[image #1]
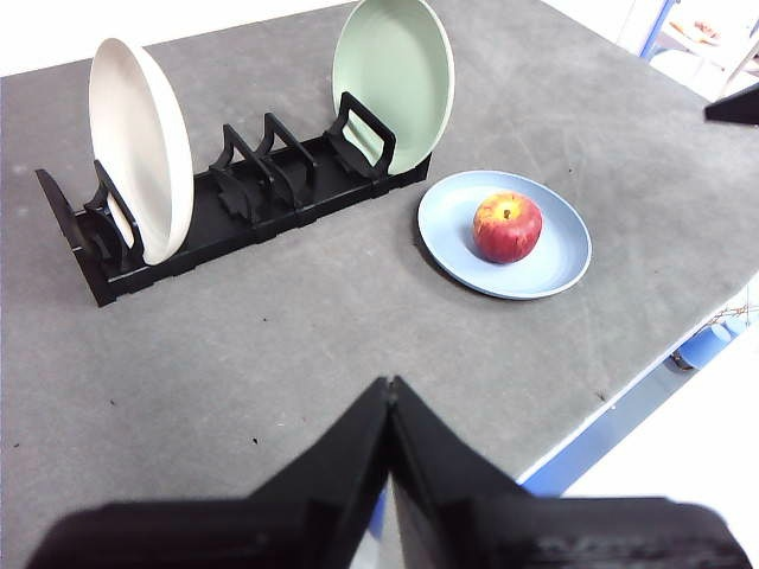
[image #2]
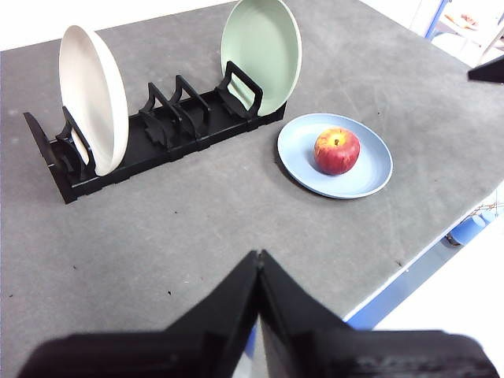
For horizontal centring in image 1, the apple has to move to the left.
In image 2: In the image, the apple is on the right.
